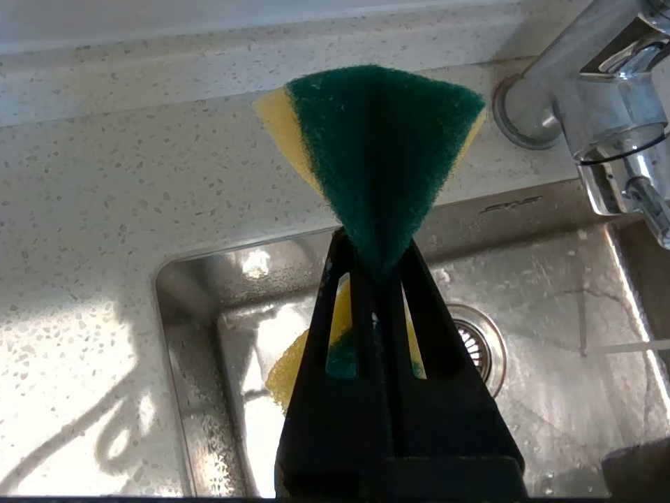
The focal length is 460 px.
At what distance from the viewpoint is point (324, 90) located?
0.089 metres

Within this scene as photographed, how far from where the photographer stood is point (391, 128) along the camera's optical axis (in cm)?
8.9

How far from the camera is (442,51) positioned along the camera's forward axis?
29.1cm

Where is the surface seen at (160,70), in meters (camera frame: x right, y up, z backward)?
(-0.094, 0.097, -0.243)

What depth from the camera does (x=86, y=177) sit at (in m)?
0.248

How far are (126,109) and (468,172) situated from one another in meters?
0.214

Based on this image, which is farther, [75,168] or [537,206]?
[537,206]

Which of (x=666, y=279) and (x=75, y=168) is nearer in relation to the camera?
(x=75, y=168)

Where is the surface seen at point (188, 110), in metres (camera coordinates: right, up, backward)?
(-0.088, 0.084, -0.271)

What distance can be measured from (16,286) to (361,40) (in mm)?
231

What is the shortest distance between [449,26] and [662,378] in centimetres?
46.3

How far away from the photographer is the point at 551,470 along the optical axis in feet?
1.579

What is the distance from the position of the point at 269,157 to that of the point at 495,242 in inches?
12.46

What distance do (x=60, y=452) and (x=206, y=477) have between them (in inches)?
3.42

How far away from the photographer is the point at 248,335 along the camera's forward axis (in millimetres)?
459

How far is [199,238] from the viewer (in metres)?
0.253

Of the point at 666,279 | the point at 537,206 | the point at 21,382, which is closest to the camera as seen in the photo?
the point at 21,382

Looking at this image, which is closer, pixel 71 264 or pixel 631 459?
pixel 71 264

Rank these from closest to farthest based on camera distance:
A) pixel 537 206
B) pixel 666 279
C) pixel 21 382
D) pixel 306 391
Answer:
pixel 306 391 → pixel 21 382 → pixel 537 206 → pixel 666 279

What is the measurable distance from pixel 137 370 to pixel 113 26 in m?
0.168

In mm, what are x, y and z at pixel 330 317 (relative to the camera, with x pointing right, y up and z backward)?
(-1, -14, -99)

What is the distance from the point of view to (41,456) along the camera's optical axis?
0.696 feet

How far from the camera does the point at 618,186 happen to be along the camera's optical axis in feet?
0.752
